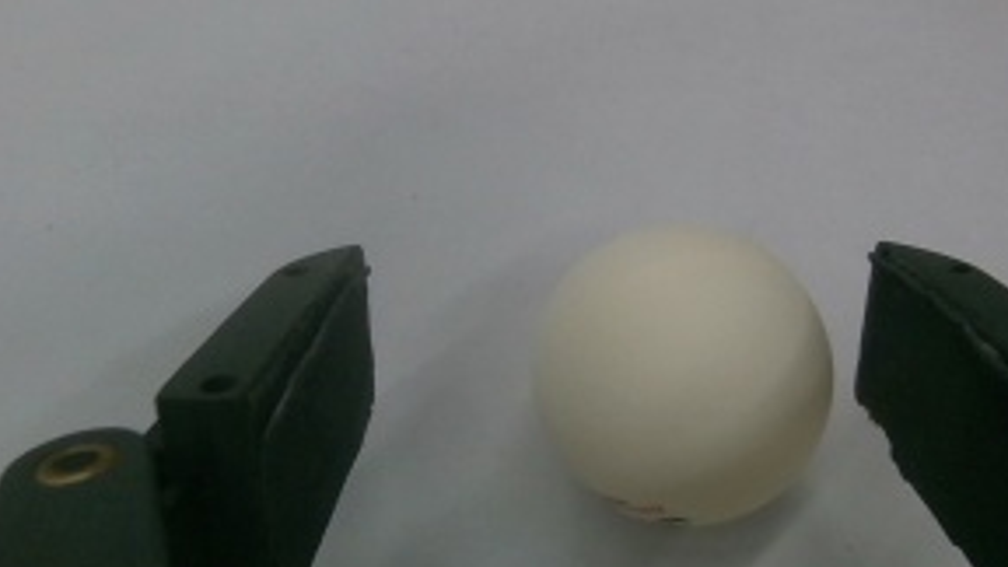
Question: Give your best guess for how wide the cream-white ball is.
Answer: 4 cm

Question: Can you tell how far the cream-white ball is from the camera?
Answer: 9 cm

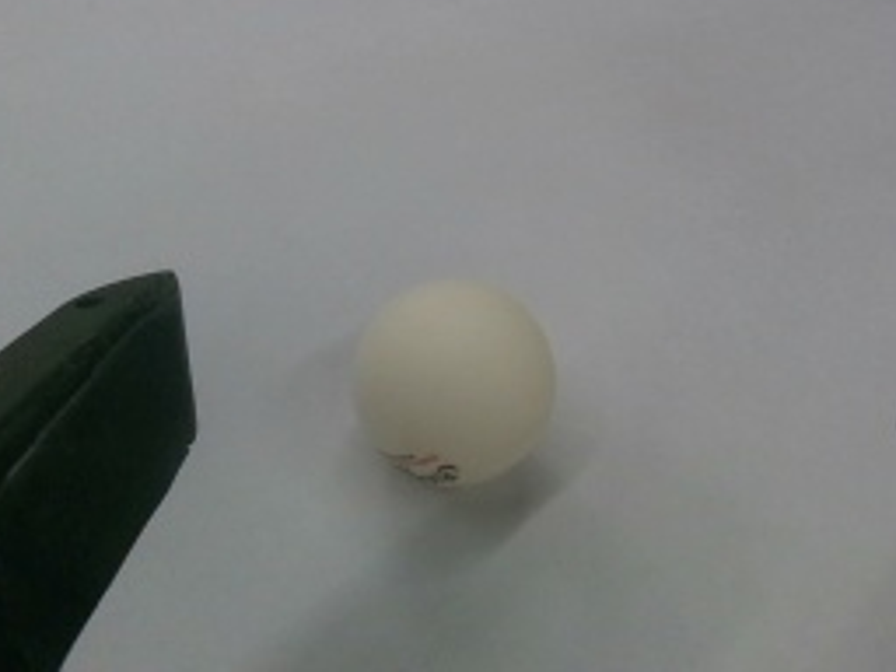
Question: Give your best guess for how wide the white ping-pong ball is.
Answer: 4 cm

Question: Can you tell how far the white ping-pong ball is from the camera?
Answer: 14 cm

